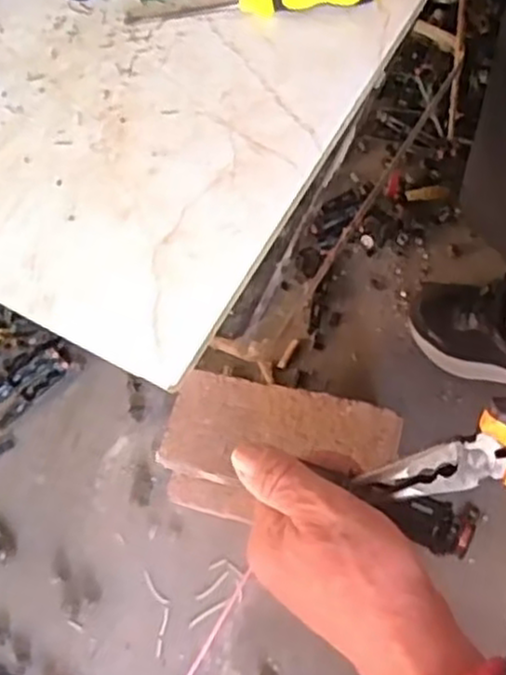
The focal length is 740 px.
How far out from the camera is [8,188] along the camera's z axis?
43.7cm

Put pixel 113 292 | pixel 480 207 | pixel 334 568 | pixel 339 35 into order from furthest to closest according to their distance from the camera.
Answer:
pixel 480 207 > pixel 339 35 > pixel 113 292 > pixel 334 568

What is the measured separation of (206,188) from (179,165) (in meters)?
0.02

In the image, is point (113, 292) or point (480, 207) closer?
point (113, 292)

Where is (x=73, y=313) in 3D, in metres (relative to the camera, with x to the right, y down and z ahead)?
(-0.091, -0.013, 0.397)

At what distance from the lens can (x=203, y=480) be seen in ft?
2.46

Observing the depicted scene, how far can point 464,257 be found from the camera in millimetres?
831

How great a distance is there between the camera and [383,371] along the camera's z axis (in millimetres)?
805

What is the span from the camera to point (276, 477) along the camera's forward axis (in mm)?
331

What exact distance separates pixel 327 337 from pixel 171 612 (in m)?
0.33

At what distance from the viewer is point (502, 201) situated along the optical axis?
53.4 centimetres

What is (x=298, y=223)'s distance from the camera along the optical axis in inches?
16.29

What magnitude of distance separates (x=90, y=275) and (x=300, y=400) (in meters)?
0.36

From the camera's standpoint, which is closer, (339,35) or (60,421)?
(339,35)

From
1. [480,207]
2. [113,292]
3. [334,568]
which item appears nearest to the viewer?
[334,568]

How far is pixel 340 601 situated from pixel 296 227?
204mm

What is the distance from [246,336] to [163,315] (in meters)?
0.04

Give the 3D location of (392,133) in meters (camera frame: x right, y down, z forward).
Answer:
(0.174, -0.257, 0.896)

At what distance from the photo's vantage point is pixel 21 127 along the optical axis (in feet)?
1.48

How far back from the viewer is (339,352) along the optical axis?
823mm

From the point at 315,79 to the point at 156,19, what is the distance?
0.371ft

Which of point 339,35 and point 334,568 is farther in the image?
point 339,35

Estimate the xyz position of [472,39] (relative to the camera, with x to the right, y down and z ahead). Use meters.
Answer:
(0.270, -0.369, 0.864)
